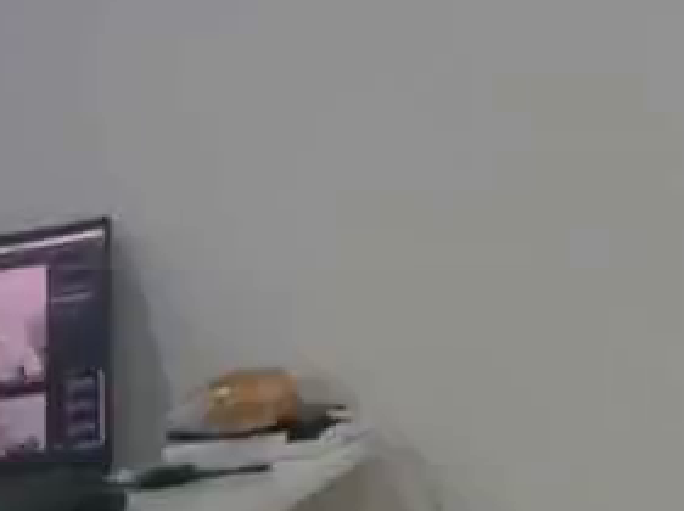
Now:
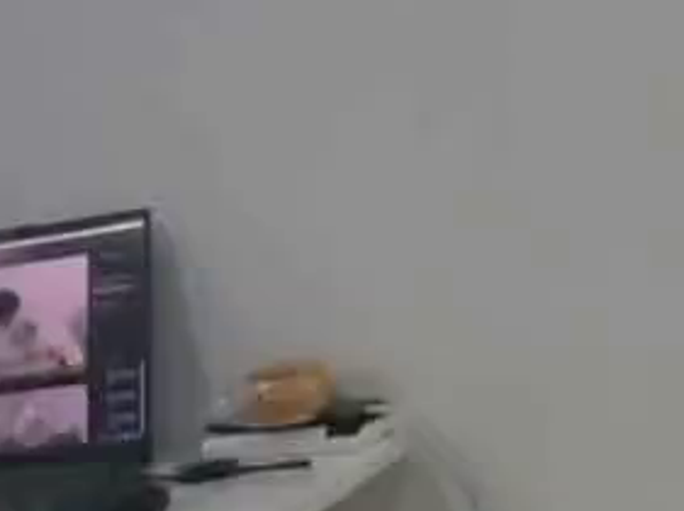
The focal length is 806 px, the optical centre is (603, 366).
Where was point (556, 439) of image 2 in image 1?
[518, 441]
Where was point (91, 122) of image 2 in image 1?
[51, 131]
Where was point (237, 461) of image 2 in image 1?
[196, 466]
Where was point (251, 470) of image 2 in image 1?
[211, 475]
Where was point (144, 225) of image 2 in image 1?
[105, 233]
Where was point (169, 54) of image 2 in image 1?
[130, 64]
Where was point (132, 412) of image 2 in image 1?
[92, 421]
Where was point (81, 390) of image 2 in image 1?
[40, 399]
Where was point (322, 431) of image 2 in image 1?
[283, 437]
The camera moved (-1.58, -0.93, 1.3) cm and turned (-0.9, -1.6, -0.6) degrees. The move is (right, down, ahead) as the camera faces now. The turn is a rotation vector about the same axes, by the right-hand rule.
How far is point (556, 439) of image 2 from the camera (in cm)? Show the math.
In image 1: (518, 441)
Lens distortion: small
With the camera's turn undone = (518, 441) rotated by (0.9, 1.6, 0.6) degrees = (540, 427)
Disparity in x = 540 − 556 = -16 px
Pixels from centre = 540 − 603 = -63 px
Depth = (focal length × move right − pixels from centre × move ahead) ÷ disparity = (806 × (-1.58) − (-63) × 1.3) ÷ (-16) = (-1273.48 − (-81.9)) ÷ (-16) = -1191.58 ÷ (-16) = 74.5 cm
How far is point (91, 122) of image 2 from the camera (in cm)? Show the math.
In image 1: (51, 131)
Lens distortion: small
With the camera's turn undone = (51, 131) rotated by (0.9, 1.6, 0.6) degrees = (83, 116)
Disparity in x = 83 − 91 = -8 px, too small to triangulate
Estimated depth ≈ 82.3 cm
